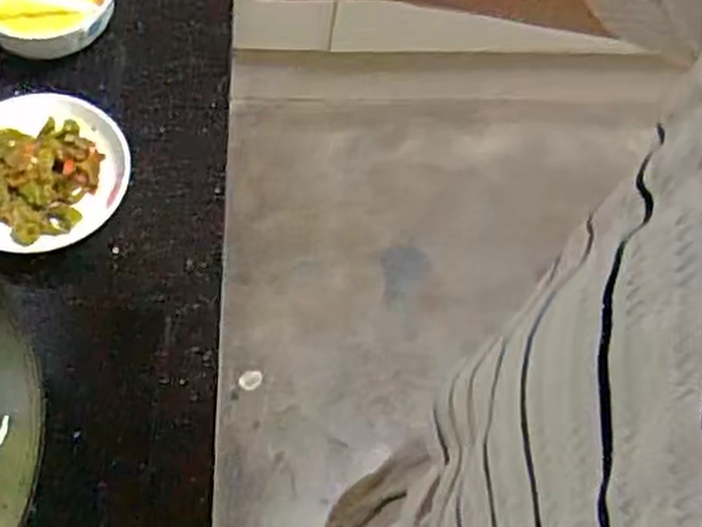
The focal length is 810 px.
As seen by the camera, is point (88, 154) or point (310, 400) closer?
point (88, 154)

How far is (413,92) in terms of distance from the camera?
1845 mm

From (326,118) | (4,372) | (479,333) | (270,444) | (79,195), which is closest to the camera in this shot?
(4,372)

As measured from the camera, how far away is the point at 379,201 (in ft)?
5.79

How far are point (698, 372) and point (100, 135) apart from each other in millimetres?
639

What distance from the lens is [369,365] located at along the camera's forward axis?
1.57 metres

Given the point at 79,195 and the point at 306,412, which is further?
the point at 306,412

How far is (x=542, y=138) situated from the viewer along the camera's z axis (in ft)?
6.12

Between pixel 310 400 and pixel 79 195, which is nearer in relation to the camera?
pixel 79 195

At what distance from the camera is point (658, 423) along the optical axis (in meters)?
0.27

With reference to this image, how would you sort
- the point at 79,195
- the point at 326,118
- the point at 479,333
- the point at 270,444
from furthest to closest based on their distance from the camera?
the point at 326,118 → the point at 479,333 → the point at 270,444 → the point at 79,195

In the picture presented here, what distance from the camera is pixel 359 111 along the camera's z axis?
1827 mm

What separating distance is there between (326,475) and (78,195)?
2.858 feet

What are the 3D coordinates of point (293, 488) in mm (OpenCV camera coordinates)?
(-107, 400, 1436)

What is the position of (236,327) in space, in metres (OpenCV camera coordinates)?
(-0.228, 0.123, 1.559)

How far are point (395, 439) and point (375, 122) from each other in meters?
0.70

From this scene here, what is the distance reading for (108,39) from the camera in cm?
82.3

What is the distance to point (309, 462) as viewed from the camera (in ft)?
4.82

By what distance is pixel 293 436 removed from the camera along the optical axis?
1.48 metres

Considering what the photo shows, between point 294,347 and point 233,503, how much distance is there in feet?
1.06

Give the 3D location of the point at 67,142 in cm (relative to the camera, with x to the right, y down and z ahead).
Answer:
(-28.0, -12.1, 76.2)

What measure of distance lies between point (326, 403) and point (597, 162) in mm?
795

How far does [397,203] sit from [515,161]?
0.27m
